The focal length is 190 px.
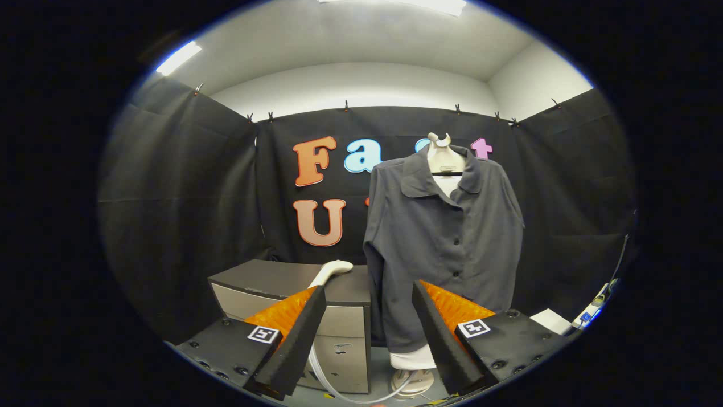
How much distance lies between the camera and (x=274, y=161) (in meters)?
1.174

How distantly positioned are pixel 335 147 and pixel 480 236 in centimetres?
99.8

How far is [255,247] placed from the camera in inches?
41.44

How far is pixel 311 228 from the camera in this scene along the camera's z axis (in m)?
1.133

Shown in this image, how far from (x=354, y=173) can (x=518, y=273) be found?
1425 mm

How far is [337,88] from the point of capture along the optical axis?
5.092 feet

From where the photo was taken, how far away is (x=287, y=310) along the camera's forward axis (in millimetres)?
97

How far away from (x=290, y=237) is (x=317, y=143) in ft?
2.433

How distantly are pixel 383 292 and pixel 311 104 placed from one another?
6.082ft

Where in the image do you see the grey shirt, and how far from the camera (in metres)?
(444, 248), 0.438 metres

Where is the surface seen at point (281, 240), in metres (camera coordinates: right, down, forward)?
(-0.553, 0.289, 1.178)

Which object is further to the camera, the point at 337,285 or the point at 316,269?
the point at 316,269

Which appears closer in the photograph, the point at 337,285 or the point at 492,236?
the point at 492,236

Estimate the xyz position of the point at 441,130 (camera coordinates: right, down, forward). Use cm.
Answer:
(52.8, -56.2, 107.8)

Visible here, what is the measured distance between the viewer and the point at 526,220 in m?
0.932

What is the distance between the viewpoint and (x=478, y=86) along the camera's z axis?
153.8 cm

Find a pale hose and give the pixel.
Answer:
(328,385)

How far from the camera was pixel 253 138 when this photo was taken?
3.722 feet

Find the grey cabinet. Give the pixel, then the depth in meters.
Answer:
(282,280), 0.537 meters

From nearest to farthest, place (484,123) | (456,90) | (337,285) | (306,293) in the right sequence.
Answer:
(306,293) < (337,285) < (484,123) < (456,90)
